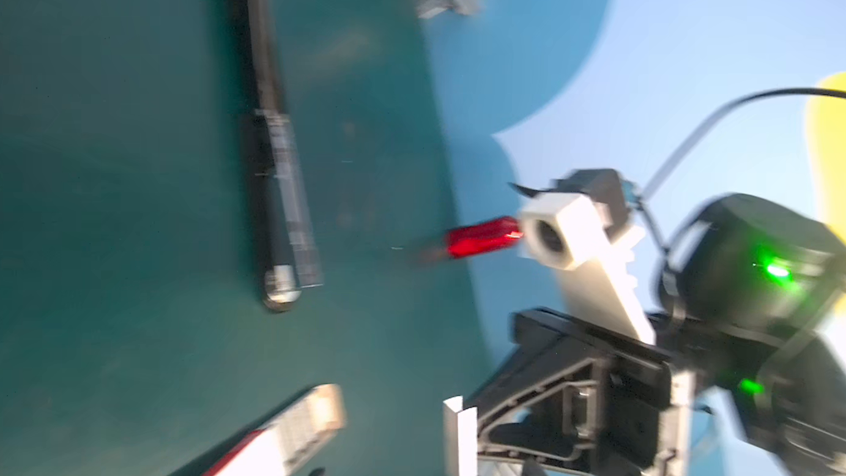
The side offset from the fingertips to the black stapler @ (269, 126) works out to 118 mm left.
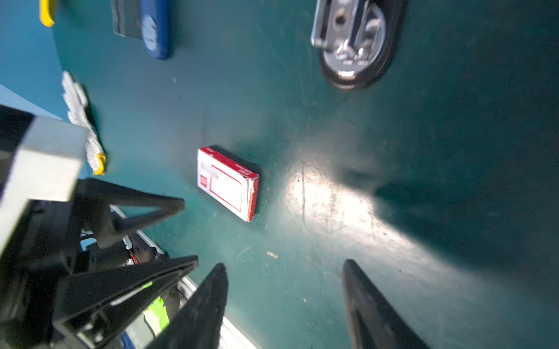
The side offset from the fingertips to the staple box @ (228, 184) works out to 43 mm left.
